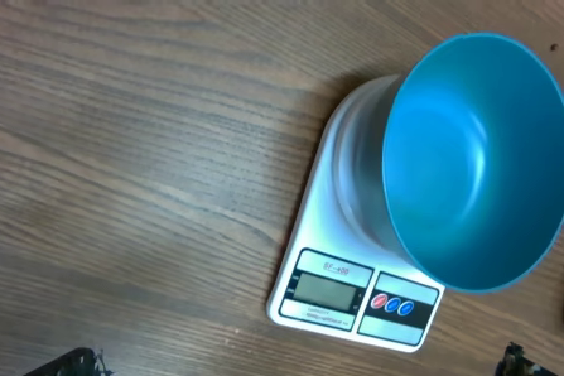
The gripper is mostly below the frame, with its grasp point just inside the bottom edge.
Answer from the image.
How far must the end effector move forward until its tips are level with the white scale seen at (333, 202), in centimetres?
21.4 centimetres
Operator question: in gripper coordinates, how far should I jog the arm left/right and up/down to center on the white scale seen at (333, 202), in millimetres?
Right 23 millimetres and down 46 millimetres
